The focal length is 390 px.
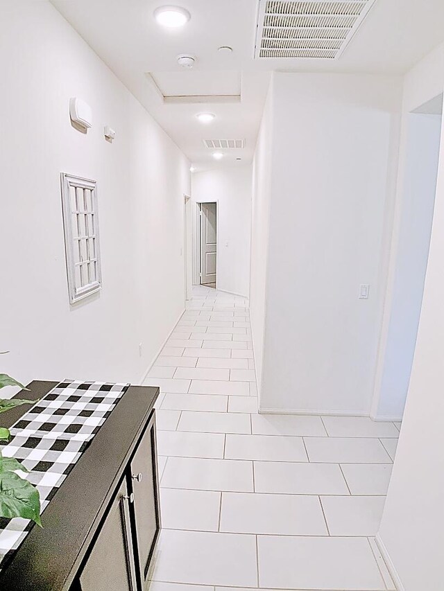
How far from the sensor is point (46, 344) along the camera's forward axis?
1.82 m

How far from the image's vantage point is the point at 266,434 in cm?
288

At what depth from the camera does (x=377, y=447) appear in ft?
8.98

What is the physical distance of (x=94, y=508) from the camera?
0.97 metres

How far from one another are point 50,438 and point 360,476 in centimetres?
198

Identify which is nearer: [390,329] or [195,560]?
[195,560]

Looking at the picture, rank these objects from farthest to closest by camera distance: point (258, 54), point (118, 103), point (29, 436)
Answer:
point (118, 103) > point (258, 54) > point (29, 436)

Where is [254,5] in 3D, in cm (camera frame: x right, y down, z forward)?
(15, -136, 181)

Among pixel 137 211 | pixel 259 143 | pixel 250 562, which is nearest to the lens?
pixel 250 562

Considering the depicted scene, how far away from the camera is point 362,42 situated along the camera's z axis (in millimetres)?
2182

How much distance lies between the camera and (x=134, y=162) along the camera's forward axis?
330 centimetres

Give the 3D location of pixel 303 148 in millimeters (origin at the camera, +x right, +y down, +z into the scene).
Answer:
(587, -1059, 2773)

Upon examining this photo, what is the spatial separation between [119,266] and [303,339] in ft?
5.08

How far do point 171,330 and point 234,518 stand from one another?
3.43 m

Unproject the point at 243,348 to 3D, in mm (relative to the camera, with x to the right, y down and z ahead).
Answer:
(270, 652, 4762)

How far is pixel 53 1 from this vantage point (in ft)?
5.84

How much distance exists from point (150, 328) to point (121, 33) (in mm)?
2637

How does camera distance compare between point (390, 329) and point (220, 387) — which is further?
point (220, 387)

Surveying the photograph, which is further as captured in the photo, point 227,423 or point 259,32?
point 227,423

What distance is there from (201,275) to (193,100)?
622cm

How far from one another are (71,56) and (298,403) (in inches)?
112

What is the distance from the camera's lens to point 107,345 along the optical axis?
2.66 metres

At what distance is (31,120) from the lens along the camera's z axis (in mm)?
1651
